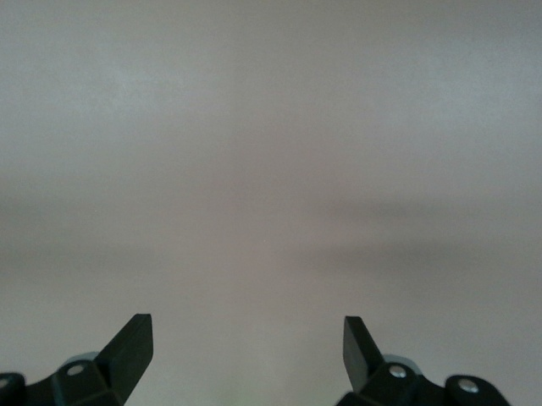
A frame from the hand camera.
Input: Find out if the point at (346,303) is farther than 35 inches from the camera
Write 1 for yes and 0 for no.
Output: 0
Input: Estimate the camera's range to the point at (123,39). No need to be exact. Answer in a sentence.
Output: Relative to the camera, the point at (123,39) sits at a depth of 19 inches.
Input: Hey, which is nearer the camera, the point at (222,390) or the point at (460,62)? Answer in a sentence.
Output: Of the point at (460,62) and the point at (222,390), the one nearer the lens is the point at (460,62).
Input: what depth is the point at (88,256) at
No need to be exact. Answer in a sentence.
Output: The camera depth at the point at (88,256) is 21 inches.
